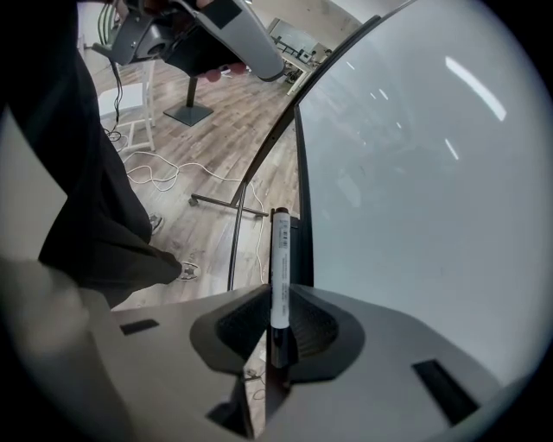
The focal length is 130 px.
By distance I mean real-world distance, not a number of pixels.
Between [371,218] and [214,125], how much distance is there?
160.9 cm

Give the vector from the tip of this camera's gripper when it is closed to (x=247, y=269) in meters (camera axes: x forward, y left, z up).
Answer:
(0.812, 0.228, -0.296)

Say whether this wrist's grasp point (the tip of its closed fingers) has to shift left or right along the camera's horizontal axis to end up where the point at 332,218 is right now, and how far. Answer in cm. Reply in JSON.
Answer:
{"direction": "right", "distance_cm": 5.8}

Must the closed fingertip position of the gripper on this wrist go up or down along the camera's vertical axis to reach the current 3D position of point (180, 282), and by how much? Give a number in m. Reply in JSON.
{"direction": "down", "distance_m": 0.333}

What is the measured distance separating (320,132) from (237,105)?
1951 millimetres

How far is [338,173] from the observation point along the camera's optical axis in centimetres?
12.7

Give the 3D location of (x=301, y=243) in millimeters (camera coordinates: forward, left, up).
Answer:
(146, -26, -23)

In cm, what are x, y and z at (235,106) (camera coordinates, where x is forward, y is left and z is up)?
(133.0, 57.4, 151.6)

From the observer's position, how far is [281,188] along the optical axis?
1334 millimetres

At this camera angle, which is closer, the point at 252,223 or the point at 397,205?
the point at 397,205

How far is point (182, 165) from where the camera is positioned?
0.854m

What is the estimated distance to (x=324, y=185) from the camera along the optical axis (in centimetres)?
14.1

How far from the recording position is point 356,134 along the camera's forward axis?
11.3 centimetres

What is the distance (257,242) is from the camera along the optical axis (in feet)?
3.348

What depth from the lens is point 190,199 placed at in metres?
0.799

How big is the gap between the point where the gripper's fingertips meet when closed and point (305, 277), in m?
0.046

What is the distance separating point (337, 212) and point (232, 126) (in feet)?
5.343

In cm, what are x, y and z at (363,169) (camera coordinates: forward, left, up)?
(10.1, -7.5, 4.8)

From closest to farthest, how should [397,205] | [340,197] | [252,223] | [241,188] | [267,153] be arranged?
1. [397,205]
2. [340,197]
3. [267,153]
4. [241,188]
5. [252,223]

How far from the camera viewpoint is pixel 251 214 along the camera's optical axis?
3.489 ft

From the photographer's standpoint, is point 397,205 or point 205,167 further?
point 205,167

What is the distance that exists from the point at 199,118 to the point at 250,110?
2.500 feet

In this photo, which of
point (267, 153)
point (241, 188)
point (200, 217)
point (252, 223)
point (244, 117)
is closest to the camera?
point (267, 153)

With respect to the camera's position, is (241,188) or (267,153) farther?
(241,188)

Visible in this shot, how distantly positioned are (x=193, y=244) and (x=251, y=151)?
3.456ft

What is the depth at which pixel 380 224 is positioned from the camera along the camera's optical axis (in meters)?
0.081
